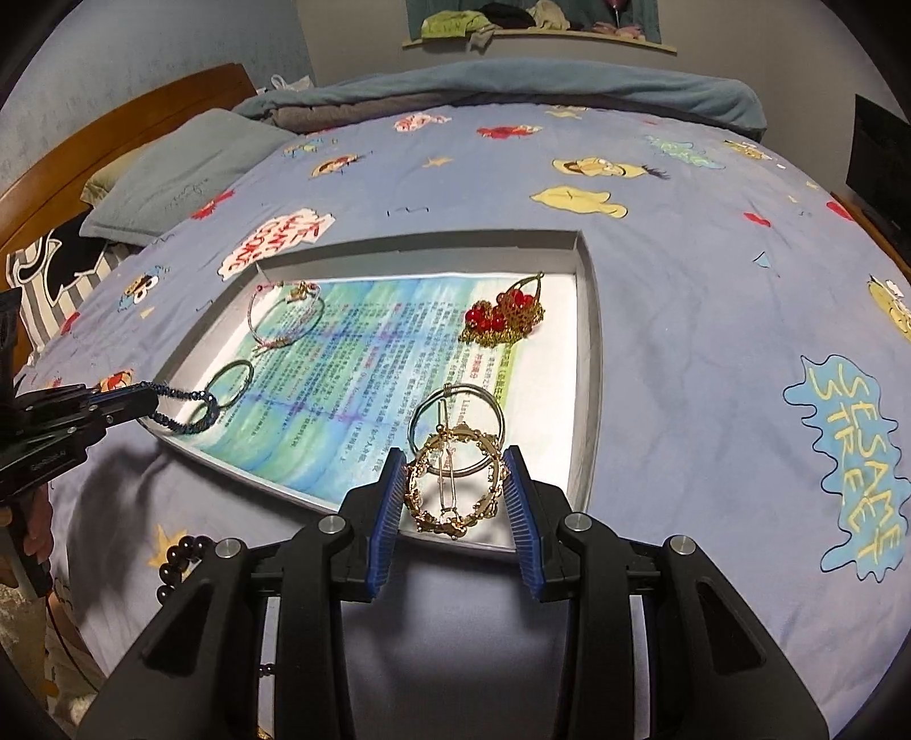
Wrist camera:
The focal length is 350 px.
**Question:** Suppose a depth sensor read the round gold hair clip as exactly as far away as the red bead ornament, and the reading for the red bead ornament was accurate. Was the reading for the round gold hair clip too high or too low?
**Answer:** Too high.

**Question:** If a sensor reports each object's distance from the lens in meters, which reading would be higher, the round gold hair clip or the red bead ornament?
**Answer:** The red bead ornament.

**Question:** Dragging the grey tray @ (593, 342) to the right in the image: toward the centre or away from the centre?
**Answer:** Away from the centre.

